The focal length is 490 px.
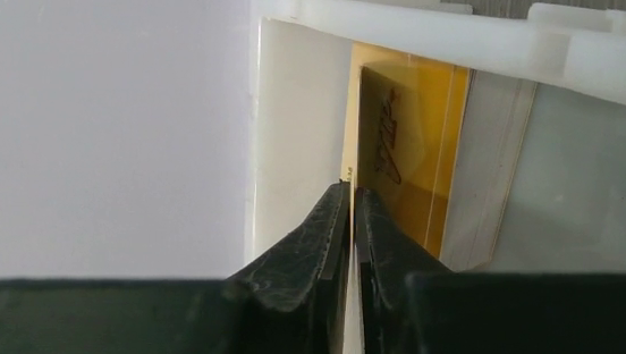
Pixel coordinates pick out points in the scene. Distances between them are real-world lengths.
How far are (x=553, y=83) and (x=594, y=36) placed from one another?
0.40 inches

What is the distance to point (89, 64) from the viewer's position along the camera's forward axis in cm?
34.0

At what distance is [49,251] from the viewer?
36.8 cm

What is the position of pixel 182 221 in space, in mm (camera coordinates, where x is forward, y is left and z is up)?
(409, 104, -35)

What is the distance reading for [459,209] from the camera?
164mm

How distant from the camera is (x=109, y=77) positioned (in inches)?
13.74

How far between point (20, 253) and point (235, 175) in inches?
6.19

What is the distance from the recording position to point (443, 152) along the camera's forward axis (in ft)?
0.50

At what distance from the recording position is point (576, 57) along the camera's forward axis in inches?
2.94

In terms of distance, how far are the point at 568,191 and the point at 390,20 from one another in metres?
0.10

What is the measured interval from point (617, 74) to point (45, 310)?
7.8cm

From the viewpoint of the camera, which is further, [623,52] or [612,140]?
[612,140]

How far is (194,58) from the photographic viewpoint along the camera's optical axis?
0.37 metres

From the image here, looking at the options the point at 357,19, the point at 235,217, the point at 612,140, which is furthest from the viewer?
the point at 235,217

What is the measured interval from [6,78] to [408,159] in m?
0.28

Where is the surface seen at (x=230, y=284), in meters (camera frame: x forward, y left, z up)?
(0.041, 0.007, -0.009)

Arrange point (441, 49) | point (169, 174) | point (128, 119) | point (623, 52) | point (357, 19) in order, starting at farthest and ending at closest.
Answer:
point (169, 174) → point (128, 119) → point (357, 19) → point (441, 49) → point (623, 52)

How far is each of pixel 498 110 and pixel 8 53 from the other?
302mm

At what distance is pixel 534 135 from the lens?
0.17m

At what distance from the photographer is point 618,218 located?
0.15 metres

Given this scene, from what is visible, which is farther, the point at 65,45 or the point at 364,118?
the point at 65,45

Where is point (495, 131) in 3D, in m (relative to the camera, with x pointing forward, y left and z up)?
(0.162, -0.062, 0.016)
